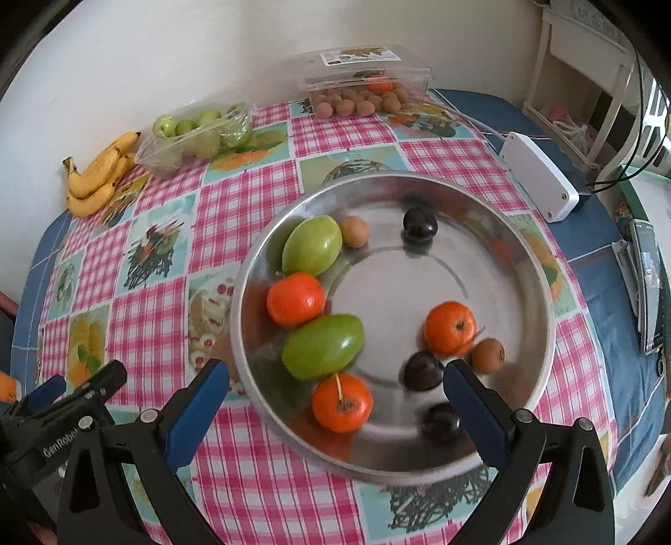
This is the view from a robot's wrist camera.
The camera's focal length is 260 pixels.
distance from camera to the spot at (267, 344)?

About 6.9 inches.

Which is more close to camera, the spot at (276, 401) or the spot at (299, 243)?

The spot at (276, 401).

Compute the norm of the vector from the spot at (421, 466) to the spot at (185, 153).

About 16.5 inches.

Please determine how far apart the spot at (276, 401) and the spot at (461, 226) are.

About 8.1 inches.

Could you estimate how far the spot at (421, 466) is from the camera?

About 4.7 inches.

